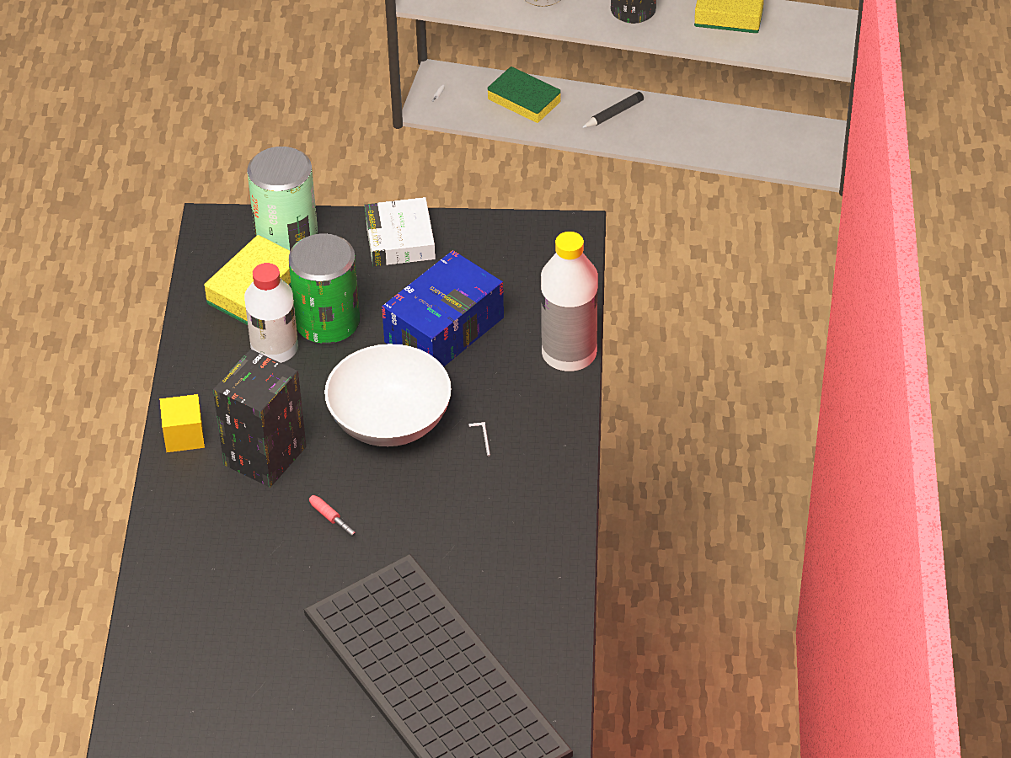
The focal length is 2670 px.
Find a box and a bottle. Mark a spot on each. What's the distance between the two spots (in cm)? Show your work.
Box: at (445, 308), depth ≈ 298.1 cm
Bottle: at (569, 306), depth ≈ 291.9 cm
Gap across the image ≈ 13.7 cm
Depth gap = 298.1 - 291.9 = 6.2 cm
Total distance = √(gap across the image² + depth gap²) = √(13.7² + 6.2²) = 15.0 cm
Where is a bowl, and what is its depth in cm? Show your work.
Position in the image: (387, 394)
Edge pixels: (325, 395), (449, 395)
Apparent size = 449 - 325 = 124 px
Actual size ≈ 13.6 cm
Depth = focal length · actual size / apparent size = 2670 · 13.6 / 124 = 292.8 cm
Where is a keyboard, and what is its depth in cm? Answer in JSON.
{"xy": [430, 669], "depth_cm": 270.5}
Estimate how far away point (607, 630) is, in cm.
379.0
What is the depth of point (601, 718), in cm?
368.8
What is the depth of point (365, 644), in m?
2.728
